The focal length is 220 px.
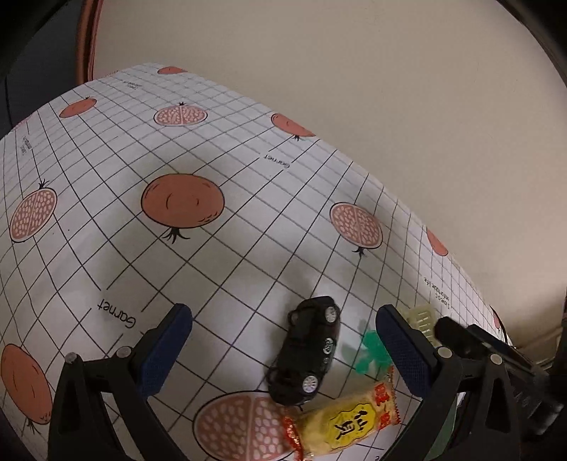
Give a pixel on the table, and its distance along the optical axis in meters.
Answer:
(220, 220), 0.169 meters

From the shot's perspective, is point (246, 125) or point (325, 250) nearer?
point (325, 250)

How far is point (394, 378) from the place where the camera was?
0.15m

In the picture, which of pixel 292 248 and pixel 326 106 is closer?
pixel 292 248

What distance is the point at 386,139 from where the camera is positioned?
27.6 centimetres

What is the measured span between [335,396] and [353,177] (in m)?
0.25

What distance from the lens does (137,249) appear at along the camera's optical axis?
131 millimetres

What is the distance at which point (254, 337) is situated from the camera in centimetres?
13.3

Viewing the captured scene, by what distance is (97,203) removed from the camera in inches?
5.17

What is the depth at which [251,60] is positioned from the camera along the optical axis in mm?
280

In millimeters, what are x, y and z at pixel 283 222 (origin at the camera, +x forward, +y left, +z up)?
(191, -1, 18)

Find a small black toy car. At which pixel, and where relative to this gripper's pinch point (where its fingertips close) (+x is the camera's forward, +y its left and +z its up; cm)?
[309, 352], offset (-1.8, -1.6, -2.6)

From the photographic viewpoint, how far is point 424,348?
65 mm

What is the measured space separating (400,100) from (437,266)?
252 mm

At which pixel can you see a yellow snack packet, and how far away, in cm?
[346, 422], 9.5 cm

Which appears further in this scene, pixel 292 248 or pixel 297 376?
pixel 292 248

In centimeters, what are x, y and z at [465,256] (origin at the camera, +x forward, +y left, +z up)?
(29.4, -33.6, -2.3)

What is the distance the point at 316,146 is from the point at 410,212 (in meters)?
0.17

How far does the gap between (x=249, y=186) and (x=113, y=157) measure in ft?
0.48

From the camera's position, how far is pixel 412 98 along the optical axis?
0.739 feet
